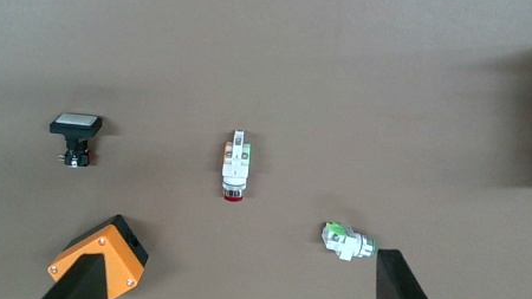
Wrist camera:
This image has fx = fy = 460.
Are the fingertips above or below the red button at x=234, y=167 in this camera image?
The fingertips appear below the red button at x=234, y=167 in the camera image.
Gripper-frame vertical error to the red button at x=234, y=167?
It's 2.4 in down in the gripper's frame.
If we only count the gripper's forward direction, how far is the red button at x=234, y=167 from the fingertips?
Roughly 14.4 in ahead of the tips.
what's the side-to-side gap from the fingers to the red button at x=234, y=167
Around 1.4 in to the left.
